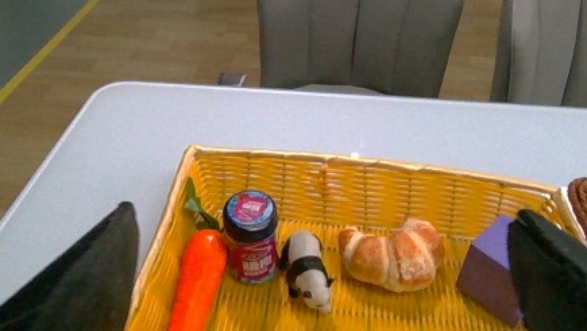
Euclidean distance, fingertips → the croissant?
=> 391 mm
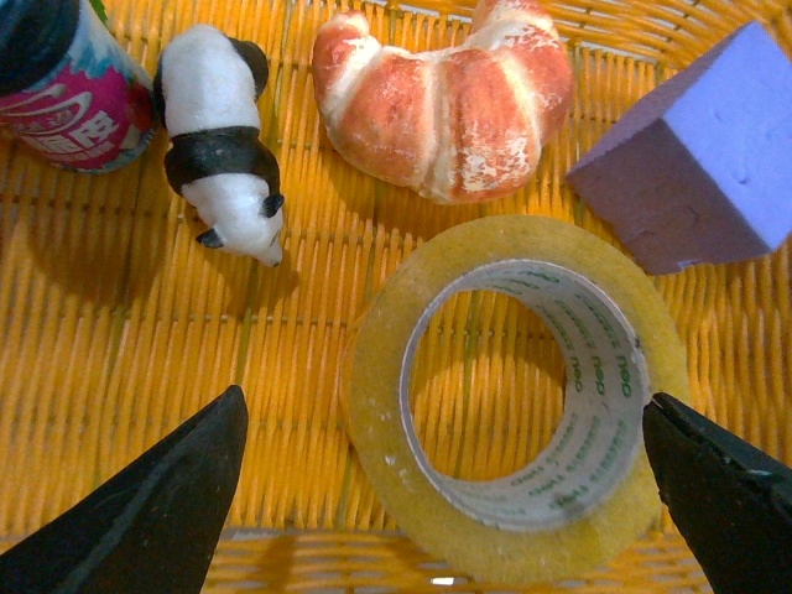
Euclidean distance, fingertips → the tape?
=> 72 mm
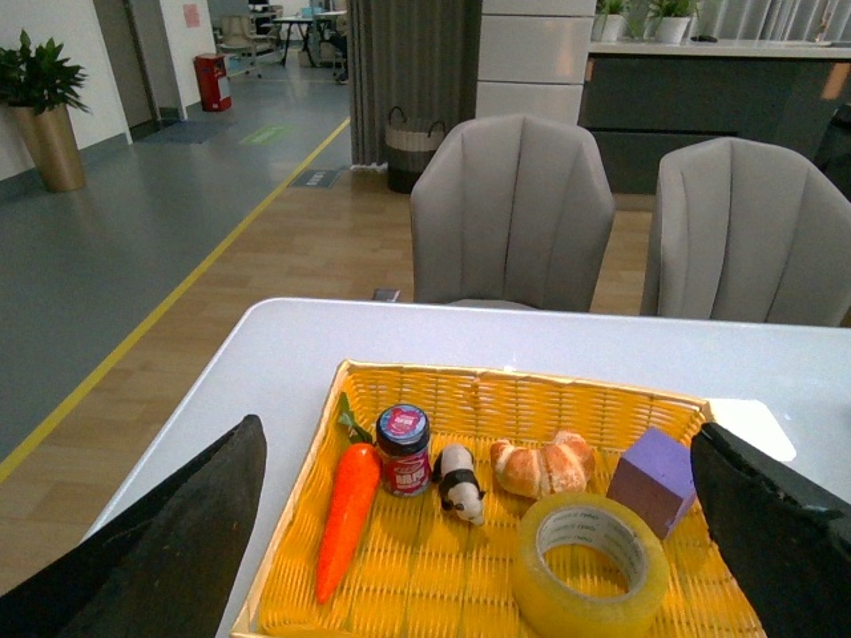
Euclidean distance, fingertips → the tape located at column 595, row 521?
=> 382 mm
